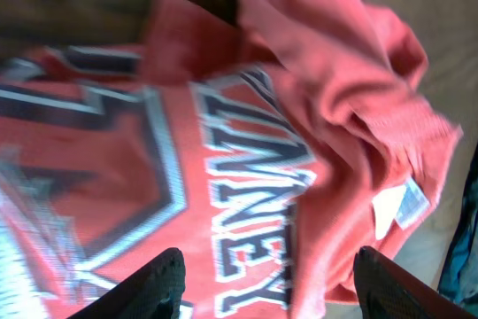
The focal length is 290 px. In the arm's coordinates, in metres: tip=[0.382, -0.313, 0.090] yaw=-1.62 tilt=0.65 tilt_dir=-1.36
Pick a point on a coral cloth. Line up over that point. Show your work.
Coral cloth: pixel (239, 136)
Spot straight below the gripper: (224, 223)
Gap right in the picture ≈ 0.008 m
Gap up in the picture ≈ 0.036 m
Picture right, in the arm's axes = (cos(yaw), sin(yaw)) = (cos(-1.62), sin(-1.62)) = (-0.049, -0.999)
Picture up, in the arm's axes = (-sin(yaw), cos(yaw)) = (0.999, -0.049)
Move = gap right * picture right + gap up * picture up = 0.008 * (-0.049, -0.999) + 0.036 * (0.999, -0.049) = (0.036, -0.010) m
New position = tip + move = (0.382, -0.313) + (0.036, -0.010) = (0.418, -0.323) m
Distance to move = sqrt(0.036^2 + (-0.010)^2) = 0.037 m
Lined up before moving (within 0.02 m)? 0.037 >= 0.02, so no
